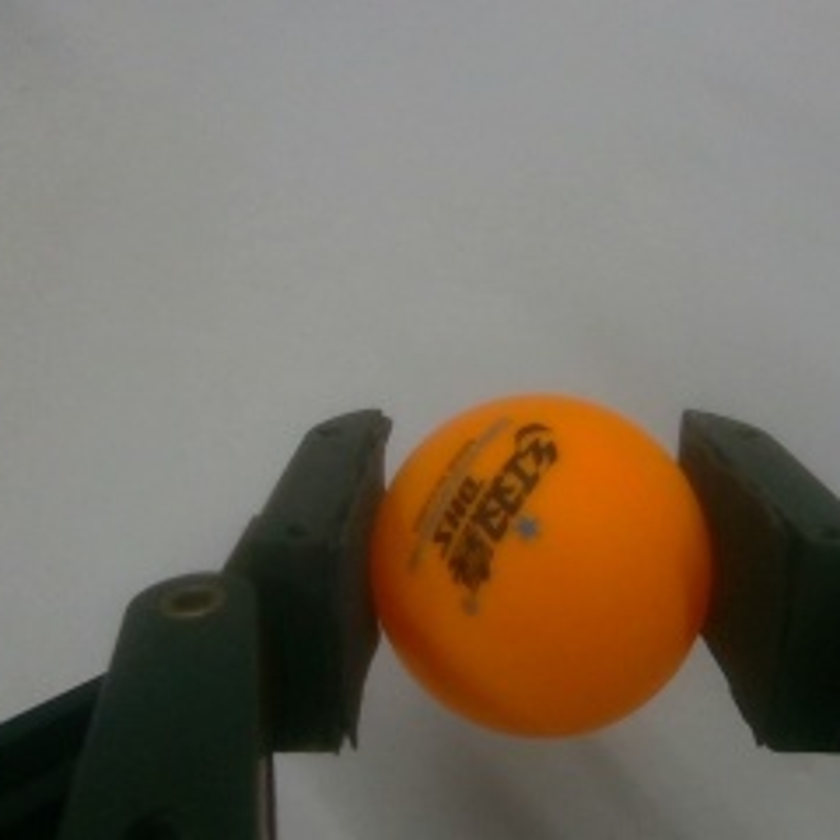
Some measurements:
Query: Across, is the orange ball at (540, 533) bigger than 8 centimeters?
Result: no
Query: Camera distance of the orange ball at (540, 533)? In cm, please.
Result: 7.5 centimeters from the camera.
